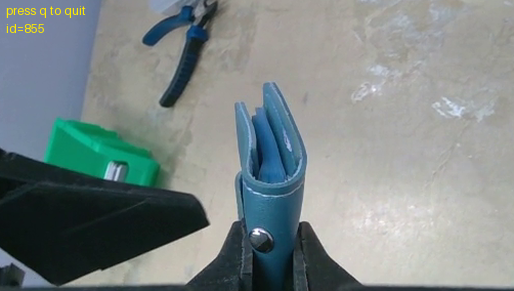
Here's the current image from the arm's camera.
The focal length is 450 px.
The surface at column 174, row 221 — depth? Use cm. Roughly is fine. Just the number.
18

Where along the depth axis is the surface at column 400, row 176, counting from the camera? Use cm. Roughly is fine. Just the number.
34

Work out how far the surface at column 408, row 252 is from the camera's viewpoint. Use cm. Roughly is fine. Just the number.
33

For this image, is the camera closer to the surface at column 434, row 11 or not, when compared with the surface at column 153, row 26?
Yes.

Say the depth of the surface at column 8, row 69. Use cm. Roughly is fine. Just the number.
70

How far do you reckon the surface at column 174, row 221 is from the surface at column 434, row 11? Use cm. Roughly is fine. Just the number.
27

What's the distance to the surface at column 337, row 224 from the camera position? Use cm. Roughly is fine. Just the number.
37

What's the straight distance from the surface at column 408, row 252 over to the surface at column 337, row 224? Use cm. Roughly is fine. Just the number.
7

